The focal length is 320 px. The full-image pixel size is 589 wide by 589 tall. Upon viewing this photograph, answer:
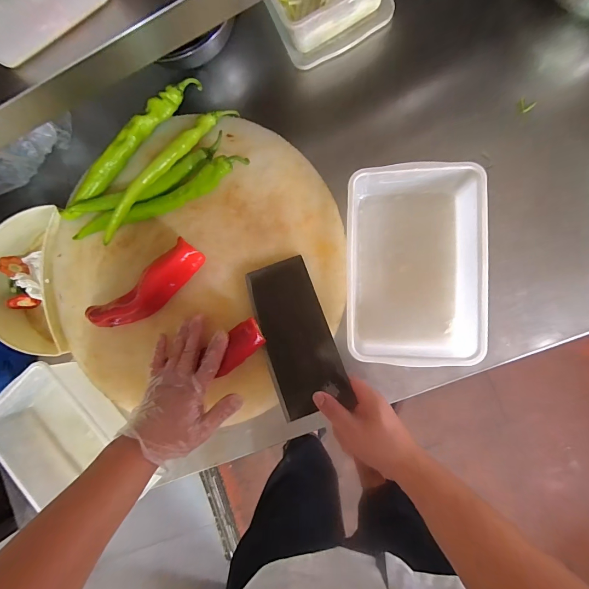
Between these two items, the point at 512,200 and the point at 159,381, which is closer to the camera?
the point at 159,381

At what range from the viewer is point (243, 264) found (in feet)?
1.555

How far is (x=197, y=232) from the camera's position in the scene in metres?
0.485

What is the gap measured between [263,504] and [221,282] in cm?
60.5

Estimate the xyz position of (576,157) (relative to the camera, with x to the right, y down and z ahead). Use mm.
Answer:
(414, -201, 469)

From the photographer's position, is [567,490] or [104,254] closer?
[104,254]

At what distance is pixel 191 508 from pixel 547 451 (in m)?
1.570

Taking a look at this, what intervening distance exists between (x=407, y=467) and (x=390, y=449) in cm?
2.5

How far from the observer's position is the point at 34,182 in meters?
0.606

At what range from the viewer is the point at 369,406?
393 mm

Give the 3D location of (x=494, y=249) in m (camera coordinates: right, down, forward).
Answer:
(0.301, -0.067, 0.482)

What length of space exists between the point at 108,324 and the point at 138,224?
161 millimetres

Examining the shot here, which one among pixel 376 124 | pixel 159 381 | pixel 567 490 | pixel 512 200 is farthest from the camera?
pixel 567 490

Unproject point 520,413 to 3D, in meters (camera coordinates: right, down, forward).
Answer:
(0.858, 0.452, 1.213)

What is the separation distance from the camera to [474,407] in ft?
3.932

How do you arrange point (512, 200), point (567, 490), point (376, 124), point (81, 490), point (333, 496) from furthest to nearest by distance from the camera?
1. point (567, 490)
2. point (333, 496)
3. point (376, 124)
4. point (512, 200)
5. point (81, 490)

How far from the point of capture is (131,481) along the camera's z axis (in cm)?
36.8

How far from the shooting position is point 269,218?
0.468m

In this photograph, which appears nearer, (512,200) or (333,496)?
(512,200)

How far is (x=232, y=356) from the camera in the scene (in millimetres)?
432

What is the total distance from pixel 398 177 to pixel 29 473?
0.741 meters

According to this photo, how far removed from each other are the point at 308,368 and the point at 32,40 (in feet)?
1.576

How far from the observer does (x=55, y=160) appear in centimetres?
60.0
